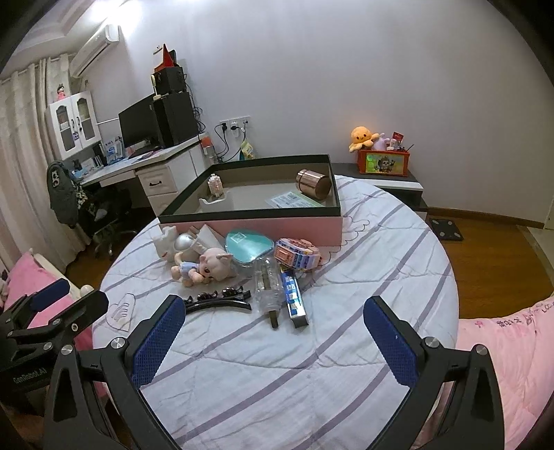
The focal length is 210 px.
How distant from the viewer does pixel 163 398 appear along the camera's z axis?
0.139 metres

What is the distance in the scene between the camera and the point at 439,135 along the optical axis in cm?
104.4

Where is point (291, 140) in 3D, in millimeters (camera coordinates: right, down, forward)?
(132, -686, 1394)

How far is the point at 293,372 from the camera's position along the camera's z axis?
158 mm

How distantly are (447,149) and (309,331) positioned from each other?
1.698m

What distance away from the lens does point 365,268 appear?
240 millimetres

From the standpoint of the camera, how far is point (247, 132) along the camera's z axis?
4.677 feet

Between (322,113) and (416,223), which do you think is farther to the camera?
(322,113)

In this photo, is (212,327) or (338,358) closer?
(338,358)

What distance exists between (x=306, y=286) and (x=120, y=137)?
2396 mm

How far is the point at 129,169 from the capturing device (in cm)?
117.6

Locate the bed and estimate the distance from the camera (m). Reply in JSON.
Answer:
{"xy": [381, 263], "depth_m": 0.241}

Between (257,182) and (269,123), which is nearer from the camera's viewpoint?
(257,182)

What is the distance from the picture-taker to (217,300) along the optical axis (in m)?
0.225

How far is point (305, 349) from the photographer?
17.5cm

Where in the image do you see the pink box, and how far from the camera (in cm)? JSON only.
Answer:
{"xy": [263, 225], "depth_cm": 28.1}

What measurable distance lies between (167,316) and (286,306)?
0.152m

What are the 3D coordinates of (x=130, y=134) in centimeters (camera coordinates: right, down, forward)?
(-126.5, -91.3, 141.4)

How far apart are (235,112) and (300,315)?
5.054ft
